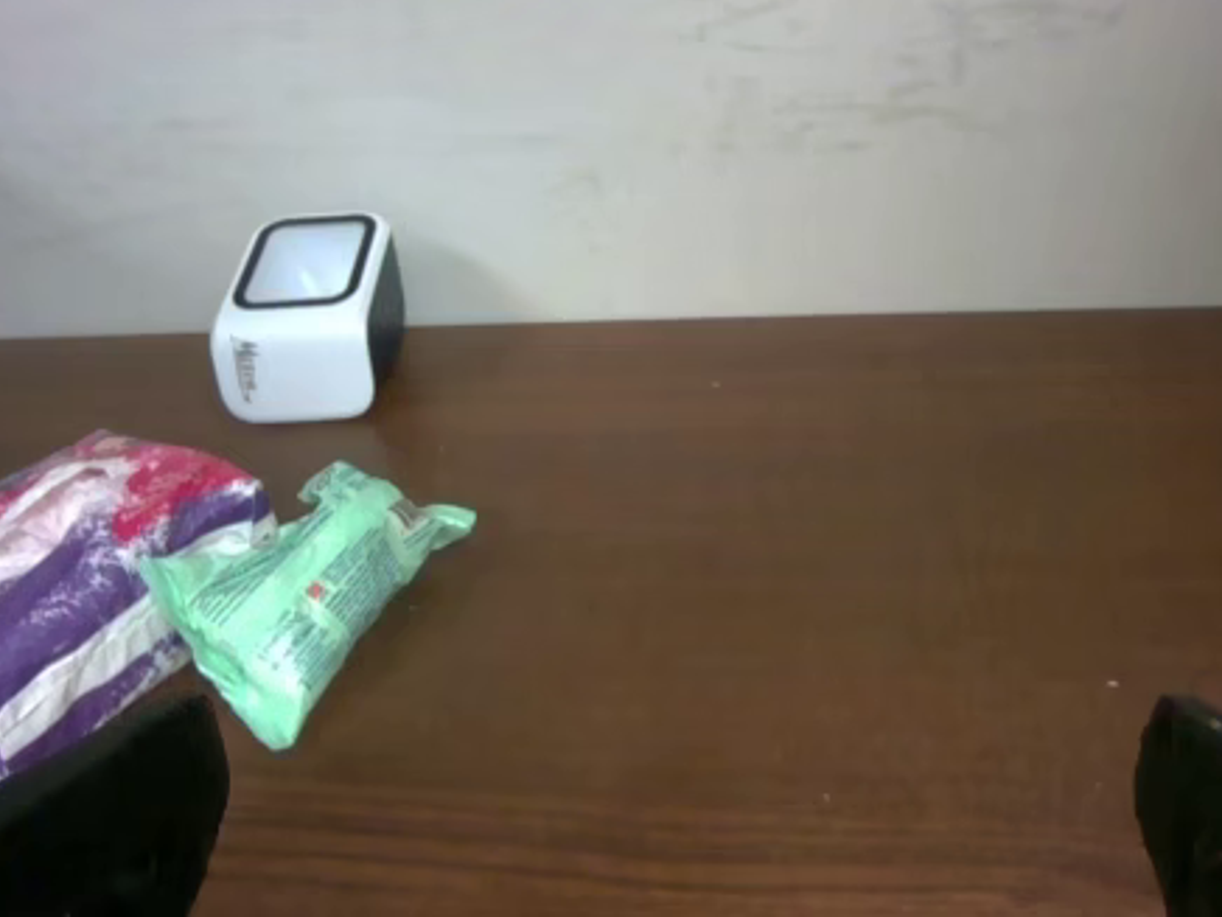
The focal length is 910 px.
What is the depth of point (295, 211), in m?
0.62
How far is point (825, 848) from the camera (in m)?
0.28
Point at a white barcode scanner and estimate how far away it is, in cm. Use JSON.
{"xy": [306, 332], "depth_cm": 50.7}
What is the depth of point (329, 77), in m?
0.57
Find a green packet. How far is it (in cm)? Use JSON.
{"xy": [270, 604], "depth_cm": 32.2}
